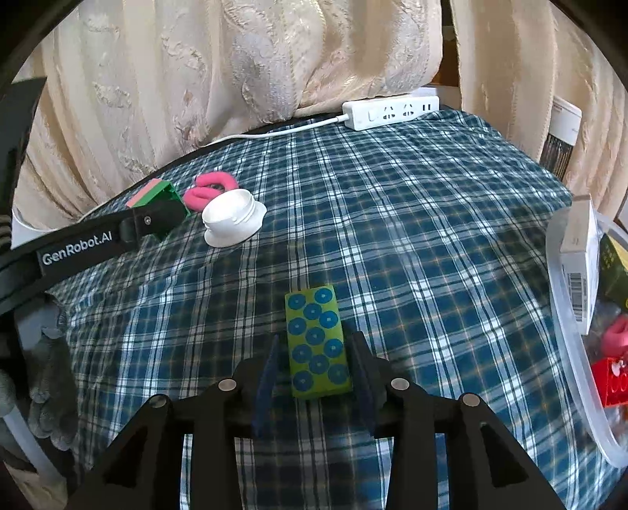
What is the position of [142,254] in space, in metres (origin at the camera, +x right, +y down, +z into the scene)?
(-0.202, -0.027, 0.230)

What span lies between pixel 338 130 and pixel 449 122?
19.7cm

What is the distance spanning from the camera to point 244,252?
0.619 feet

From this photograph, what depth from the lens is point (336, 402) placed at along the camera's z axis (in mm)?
112

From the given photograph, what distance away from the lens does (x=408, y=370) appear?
11.4 cm

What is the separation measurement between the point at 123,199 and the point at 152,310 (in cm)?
39.8

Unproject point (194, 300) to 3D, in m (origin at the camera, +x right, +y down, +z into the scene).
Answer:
(-0.094, 0.019, 0.170)

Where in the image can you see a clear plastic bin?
(569,345)

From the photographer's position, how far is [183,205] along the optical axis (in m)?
0.14

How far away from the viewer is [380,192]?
0.679 ft

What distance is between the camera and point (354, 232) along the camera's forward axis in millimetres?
180

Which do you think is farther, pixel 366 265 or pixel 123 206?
pixel 123 206

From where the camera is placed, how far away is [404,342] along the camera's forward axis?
12.4 cm

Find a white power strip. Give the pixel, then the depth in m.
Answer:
(391, 112), 0.304 m

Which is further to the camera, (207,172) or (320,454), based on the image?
(207,172)

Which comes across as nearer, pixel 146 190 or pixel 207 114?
pixel 146 190

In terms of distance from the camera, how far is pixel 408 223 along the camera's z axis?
0.18 m

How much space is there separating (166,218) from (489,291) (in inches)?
8.38
